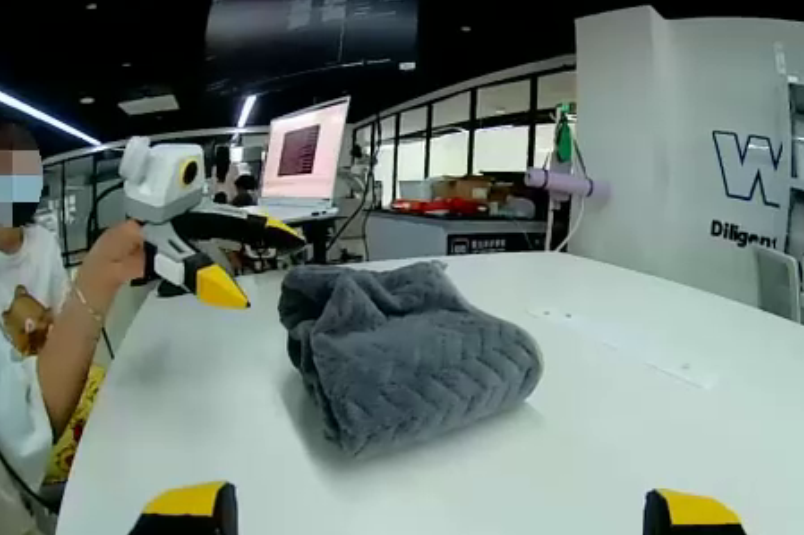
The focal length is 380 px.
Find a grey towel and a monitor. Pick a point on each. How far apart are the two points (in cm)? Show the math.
Grey towel: pixel (402, 362), depth ≈ 25.3 cm
Monitor: pixel (307, 138), depth ≈ 74.4 cm
Difference in the image plane ≈ 50.7 cm
Depth difference = 74.4 - 25.3 = 49.1 cm
Distance = √(difference in the image plane² + depth difference²) = √(50.7² + 49.1²) = 70.6 cm
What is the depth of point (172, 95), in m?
3.362
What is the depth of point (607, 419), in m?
0.293
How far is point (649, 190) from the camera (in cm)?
227.5
